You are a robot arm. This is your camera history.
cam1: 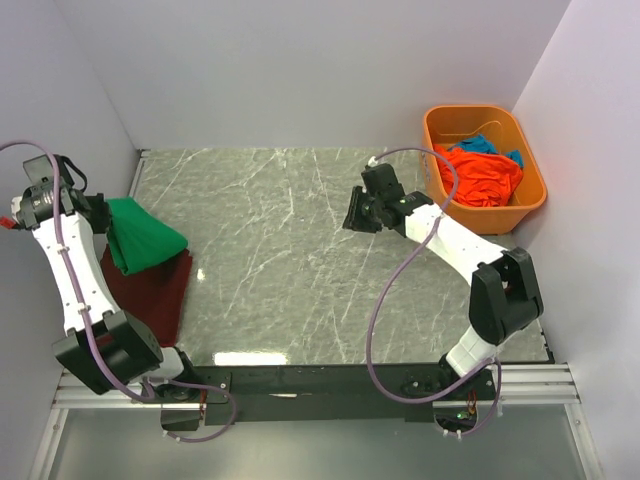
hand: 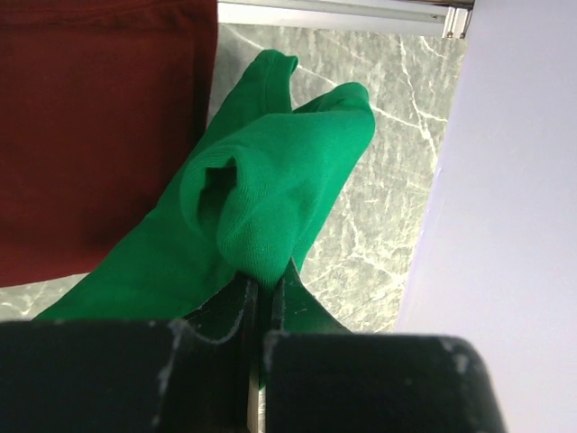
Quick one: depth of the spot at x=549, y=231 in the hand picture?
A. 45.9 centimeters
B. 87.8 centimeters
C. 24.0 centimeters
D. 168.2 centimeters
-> A
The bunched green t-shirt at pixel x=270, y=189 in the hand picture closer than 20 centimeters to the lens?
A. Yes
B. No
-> A
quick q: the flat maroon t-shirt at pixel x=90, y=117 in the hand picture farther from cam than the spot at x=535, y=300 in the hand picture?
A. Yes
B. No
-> B
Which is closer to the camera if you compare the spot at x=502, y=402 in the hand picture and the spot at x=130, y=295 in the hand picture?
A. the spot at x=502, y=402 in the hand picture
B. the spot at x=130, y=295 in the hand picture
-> B
